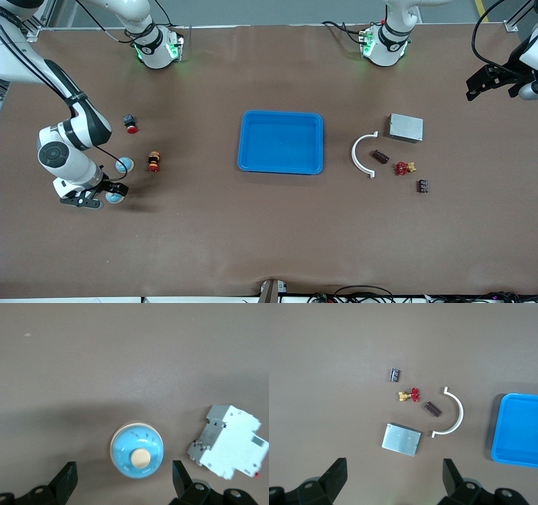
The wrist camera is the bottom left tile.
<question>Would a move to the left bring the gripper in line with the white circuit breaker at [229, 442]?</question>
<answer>No</answer>
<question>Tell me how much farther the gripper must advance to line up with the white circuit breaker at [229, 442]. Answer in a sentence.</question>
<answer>The forward distance from the fingertips along the gripper's axis to the white circuit breaker at [229, 442] is 1.8 centimeters.</answer>
